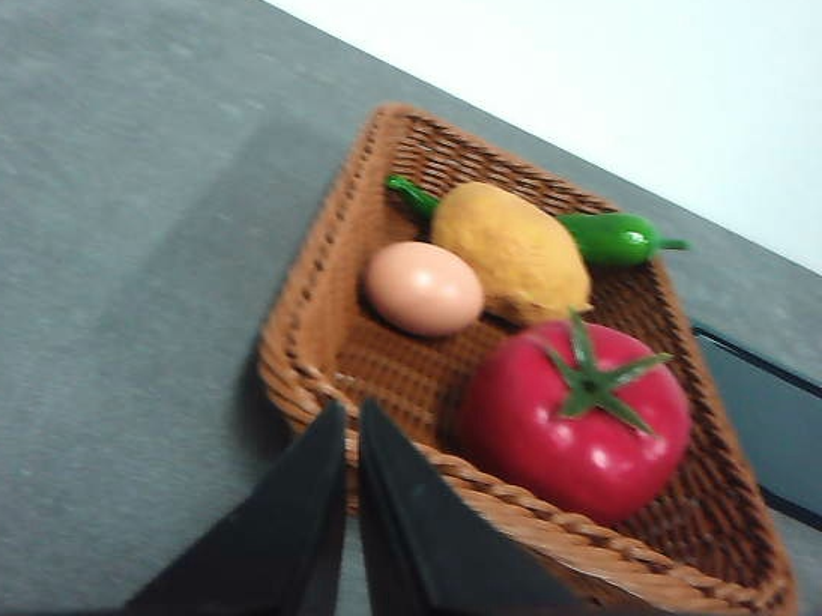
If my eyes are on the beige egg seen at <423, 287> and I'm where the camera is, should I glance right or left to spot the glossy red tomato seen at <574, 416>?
right
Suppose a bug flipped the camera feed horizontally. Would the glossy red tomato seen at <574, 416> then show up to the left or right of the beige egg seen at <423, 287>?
left
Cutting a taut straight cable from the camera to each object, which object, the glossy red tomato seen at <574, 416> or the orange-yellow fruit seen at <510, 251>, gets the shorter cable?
the glossy red tomato
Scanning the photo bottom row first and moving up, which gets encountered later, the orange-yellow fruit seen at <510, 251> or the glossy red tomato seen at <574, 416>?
the orange-yellow fruit
